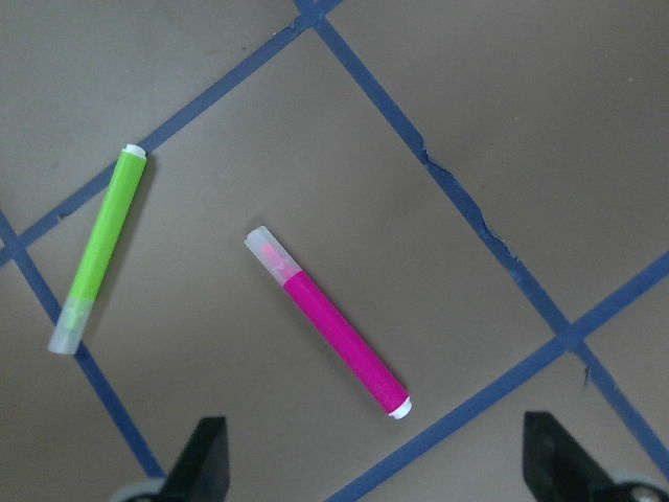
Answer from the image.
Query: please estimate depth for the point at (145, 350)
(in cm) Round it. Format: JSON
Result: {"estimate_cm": 29}
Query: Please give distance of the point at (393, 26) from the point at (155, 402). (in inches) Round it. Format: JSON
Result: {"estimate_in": 10}
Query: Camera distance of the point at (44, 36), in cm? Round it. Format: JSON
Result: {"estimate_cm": 32}
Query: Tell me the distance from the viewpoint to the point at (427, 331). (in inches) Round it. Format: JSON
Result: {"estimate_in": 11}
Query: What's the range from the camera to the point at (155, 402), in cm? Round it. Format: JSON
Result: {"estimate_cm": 29}
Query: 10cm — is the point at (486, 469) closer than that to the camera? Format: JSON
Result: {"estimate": false}
